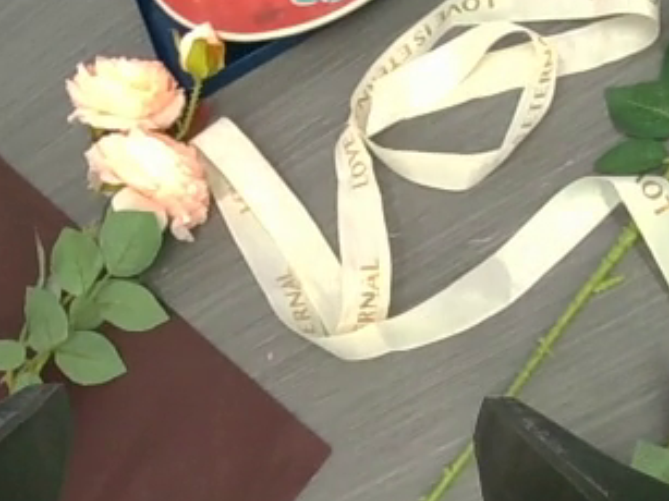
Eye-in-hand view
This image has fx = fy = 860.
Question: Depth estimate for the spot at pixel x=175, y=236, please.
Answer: 19.7 inches.

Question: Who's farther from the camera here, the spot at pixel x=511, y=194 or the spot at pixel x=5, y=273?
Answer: The spot at pixel x=5, y=273.

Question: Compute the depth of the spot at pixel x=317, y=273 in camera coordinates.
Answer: 18.8 inches.

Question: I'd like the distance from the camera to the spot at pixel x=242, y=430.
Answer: 18.4 inches.

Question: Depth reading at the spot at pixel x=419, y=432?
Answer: 17.1 inches.

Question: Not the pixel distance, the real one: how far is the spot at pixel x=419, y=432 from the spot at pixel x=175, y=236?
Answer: 7.2 inches.

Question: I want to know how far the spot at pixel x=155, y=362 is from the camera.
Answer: 19.6 inches.

